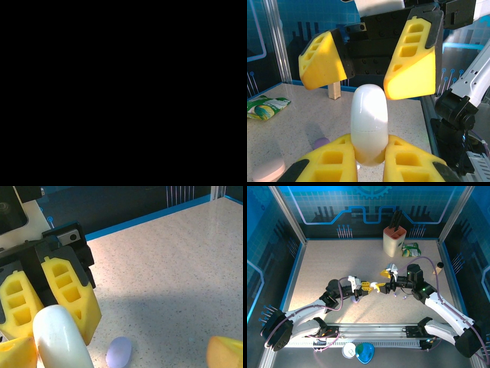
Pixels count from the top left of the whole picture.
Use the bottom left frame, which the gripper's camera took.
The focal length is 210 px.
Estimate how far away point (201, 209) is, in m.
0.732
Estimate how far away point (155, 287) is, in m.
0.488
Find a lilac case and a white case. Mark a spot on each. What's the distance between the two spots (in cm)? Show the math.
Lilac case: pixel (119, 353), depth ≈ 35.1 cm
White case: pixel (64, 359), depth ≈ 9.3 cm
Gap across the image ≈ 10.3 cm
Depth gap = 35.1 - 9.3 = 25.8 cm
Total distance = √(gap across the image² + depth gap²) = √(10.3² + 25.8²) = 27.8 cm
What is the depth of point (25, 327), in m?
0.125
